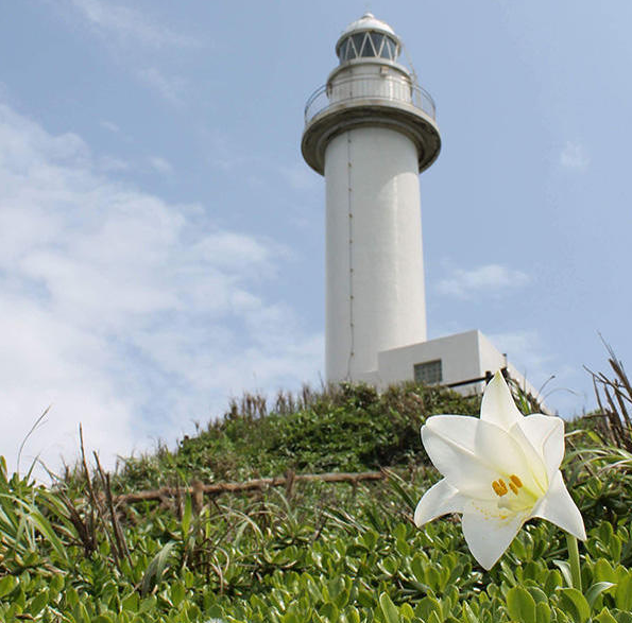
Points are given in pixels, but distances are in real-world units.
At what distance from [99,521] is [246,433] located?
8893 mm

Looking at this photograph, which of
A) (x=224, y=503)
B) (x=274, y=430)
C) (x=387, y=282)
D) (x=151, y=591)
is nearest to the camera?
(x=151, y=591)

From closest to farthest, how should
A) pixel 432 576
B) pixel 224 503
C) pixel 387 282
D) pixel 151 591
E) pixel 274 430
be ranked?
pixel 432 576, pixel 151 591, pixel 224 503, pixel 274 430, pixel 387 282

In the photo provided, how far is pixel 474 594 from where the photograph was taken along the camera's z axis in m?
2.22

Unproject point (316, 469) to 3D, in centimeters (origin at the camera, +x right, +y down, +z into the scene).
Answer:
(0, 197, 948)

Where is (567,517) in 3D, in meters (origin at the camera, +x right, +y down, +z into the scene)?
(0.39, 0.32, 1.18)

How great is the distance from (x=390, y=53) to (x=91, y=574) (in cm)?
1953

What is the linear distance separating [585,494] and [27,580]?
2.05 m

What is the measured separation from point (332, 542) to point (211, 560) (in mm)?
490

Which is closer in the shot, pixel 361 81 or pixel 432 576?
pixel 432 576

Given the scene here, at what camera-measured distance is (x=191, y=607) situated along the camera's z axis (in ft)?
7.16

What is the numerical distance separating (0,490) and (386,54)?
18792 millimetres

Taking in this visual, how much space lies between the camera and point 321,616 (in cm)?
180

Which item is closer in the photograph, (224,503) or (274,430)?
(224,503)

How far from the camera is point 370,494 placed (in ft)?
16.1

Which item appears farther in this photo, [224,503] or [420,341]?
[420,341]

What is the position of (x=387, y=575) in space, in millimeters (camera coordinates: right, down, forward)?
(234, 867, 2494)

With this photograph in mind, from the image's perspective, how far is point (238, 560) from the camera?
3.06 meters

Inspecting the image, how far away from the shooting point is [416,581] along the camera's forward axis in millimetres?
2259

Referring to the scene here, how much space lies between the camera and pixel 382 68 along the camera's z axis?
19.7 m

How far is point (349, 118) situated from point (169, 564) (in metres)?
17.3

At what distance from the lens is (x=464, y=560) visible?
2.47m

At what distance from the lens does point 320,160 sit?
20947mm
